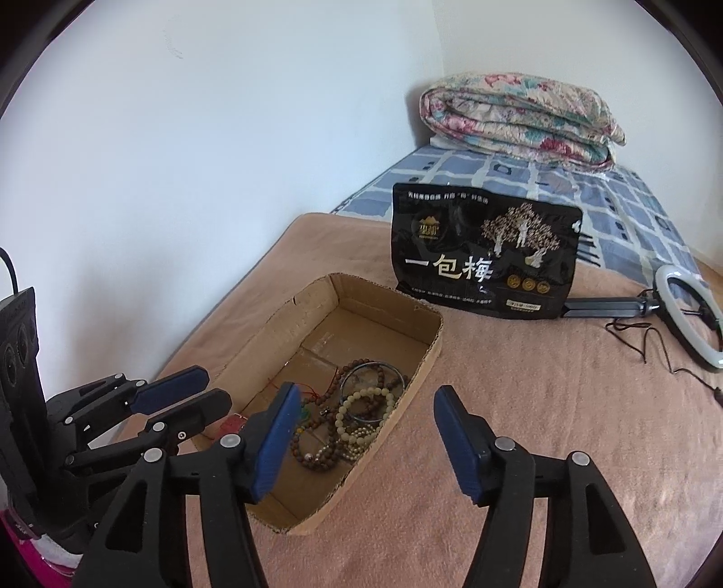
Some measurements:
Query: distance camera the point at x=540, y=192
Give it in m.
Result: About 0.568 m from the camera.
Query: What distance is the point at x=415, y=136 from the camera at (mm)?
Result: Estimated at 897 mm.
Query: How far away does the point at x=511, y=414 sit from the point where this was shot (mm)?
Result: About 245 mm from the camera.
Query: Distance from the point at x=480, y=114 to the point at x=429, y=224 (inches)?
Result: Best guess: 29.5 in.
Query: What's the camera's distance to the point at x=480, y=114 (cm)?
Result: Its depth is about 69.9 cm.
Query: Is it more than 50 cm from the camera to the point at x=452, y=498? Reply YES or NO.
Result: NO
